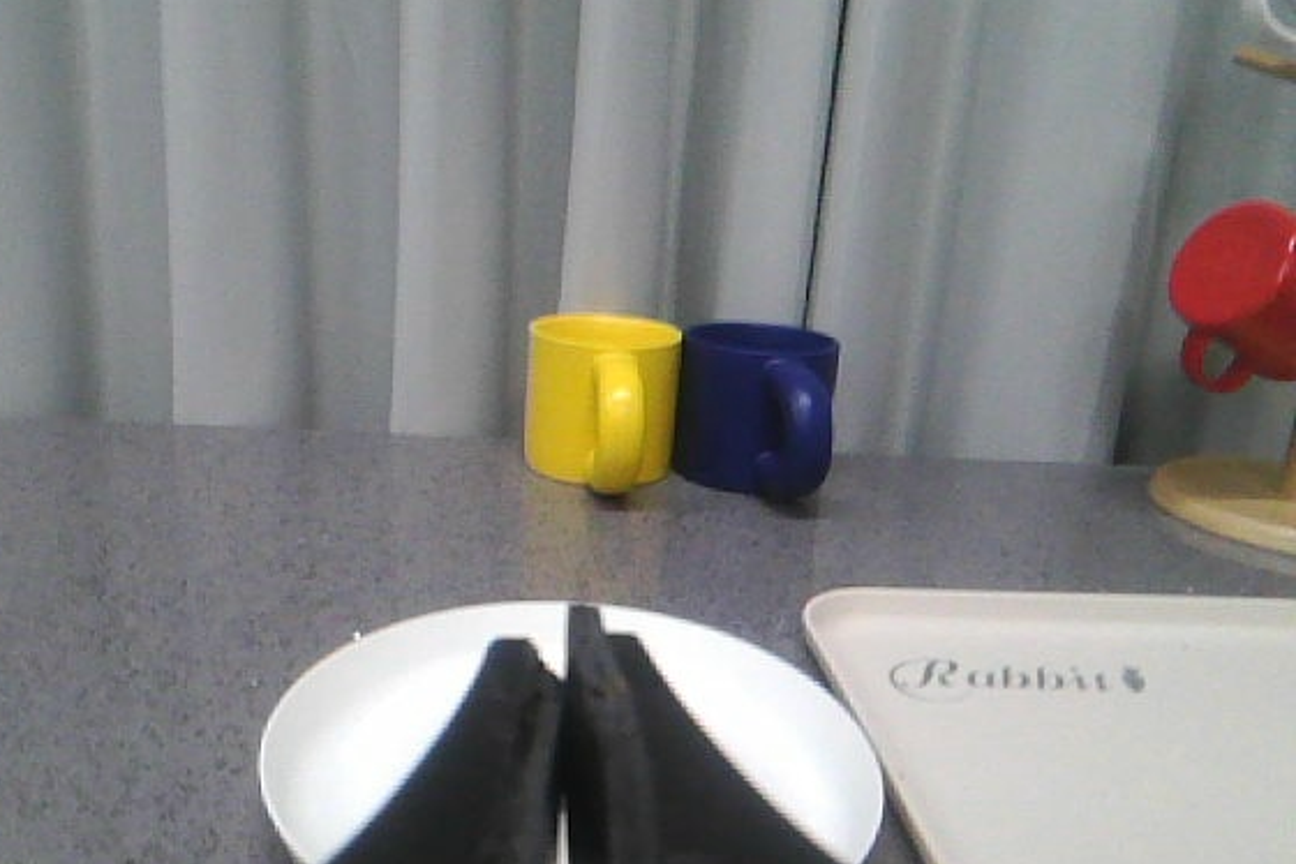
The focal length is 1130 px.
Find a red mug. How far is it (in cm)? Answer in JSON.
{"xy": [1232, 285], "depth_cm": 56.1}
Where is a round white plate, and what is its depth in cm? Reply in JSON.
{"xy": [354, 724], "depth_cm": 37.5}
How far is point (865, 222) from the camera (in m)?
0.68
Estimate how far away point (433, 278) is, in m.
0.69
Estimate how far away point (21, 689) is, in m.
0.40
